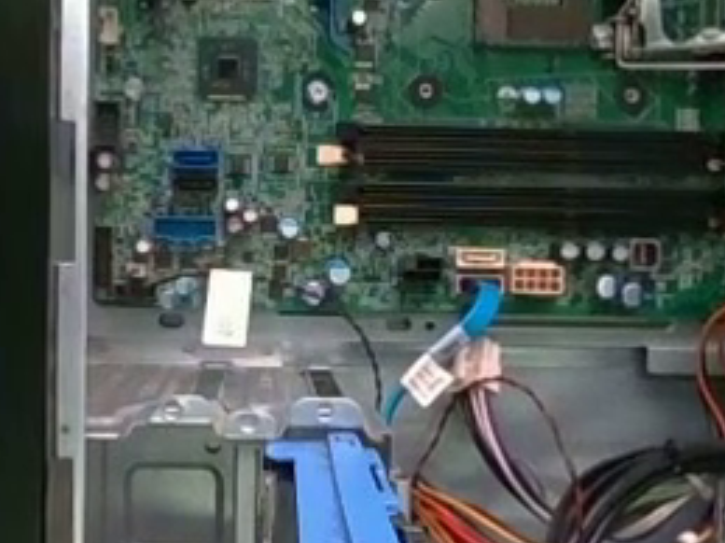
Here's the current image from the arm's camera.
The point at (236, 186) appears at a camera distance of 15 in.
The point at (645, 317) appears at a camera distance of 16 in.
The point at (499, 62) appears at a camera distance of 16 in.
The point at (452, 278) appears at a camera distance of 16 in.
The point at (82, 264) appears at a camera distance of 10 in.
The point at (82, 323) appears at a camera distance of 10 in.
